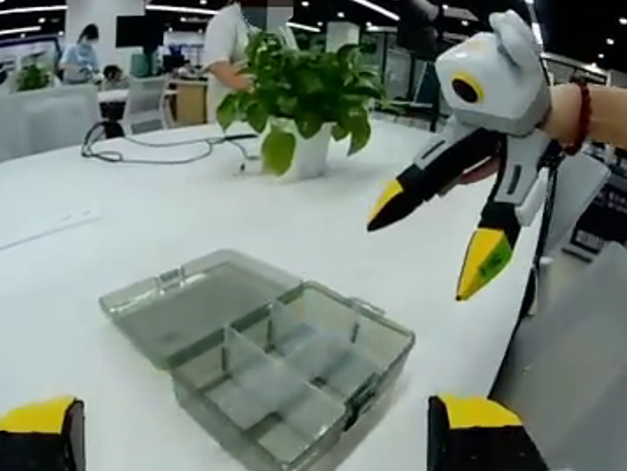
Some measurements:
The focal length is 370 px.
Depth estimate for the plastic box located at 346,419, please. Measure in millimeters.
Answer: 217
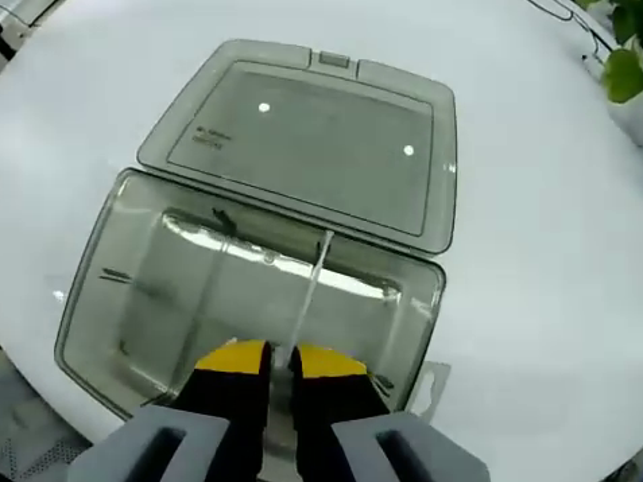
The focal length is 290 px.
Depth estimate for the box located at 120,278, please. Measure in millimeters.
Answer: 134
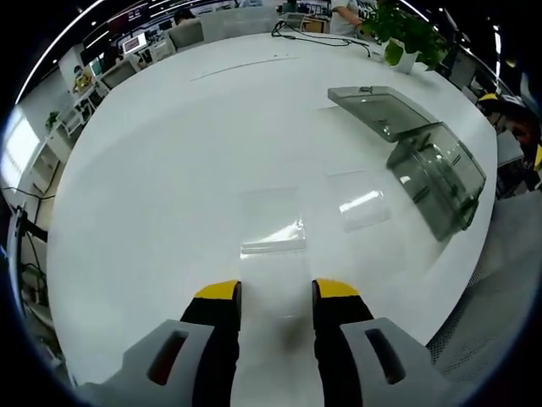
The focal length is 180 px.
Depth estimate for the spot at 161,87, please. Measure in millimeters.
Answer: 316
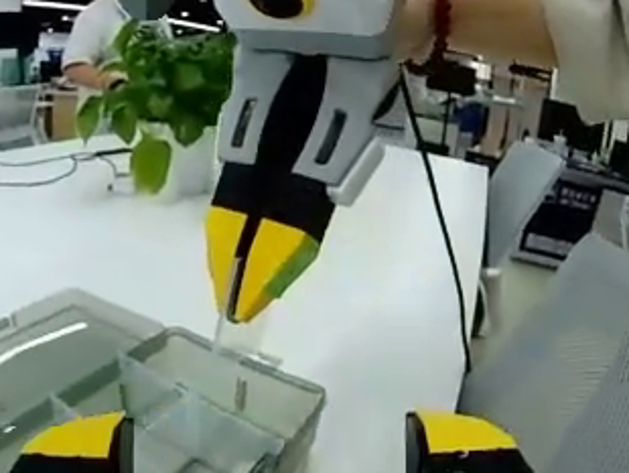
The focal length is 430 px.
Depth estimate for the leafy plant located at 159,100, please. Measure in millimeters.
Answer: 625
